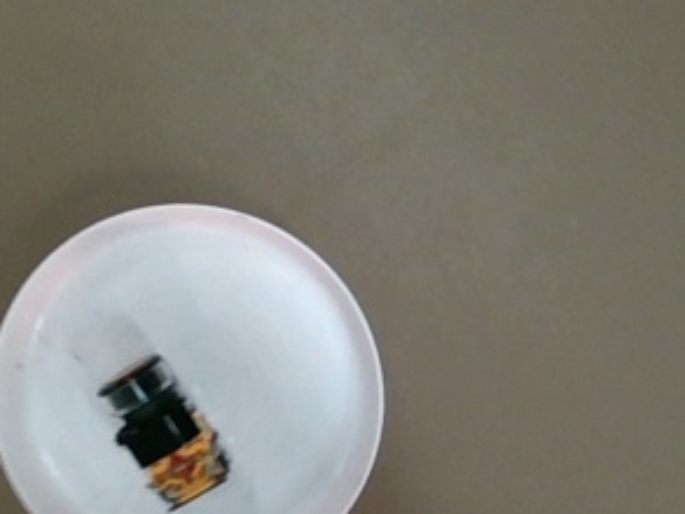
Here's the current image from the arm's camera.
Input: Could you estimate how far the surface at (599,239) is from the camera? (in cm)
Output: 43.4 cm
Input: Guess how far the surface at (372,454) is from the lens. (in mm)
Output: 420 mm
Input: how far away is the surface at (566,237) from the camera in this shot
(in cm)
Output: 43.4 cm
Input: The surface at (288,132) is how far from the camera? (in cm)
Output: 42.6 cm
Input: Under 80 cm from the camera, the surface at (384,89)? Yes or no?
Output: yes
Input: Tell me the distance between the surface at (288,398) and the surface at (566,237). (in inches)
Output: 5.9 in
